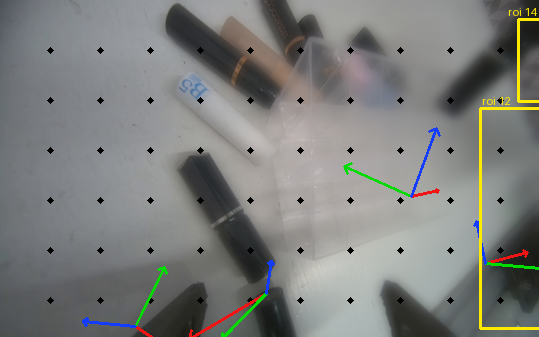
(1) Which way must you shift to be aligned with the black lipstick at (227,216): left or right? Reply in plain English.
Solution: My answer: left.
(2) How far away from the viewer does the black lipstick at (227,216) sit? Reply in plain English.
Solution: Somewhere near 11.5 cm.
